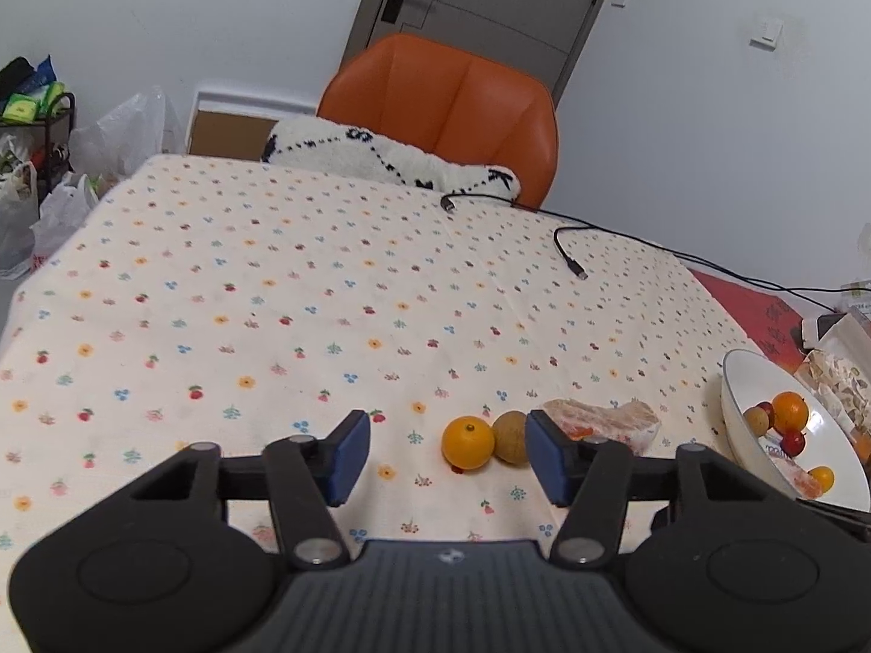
From the camera's viewpoint, does the small orange @ (x=469, y=437) sit closer or farther than the white plate @ (x=753, y=380)?
Answer:
Closer.
If the white plate @ (x=753, y=380) stays put, which way does the small orange @ (x=469, y=437) go to reach it, right or left?
Answer:
Right.
Can you tell me if the small orange @ (x=469, y=437) is too wide for a gripper that opens to 0.013 m? Return a boolean.
Answer:
True
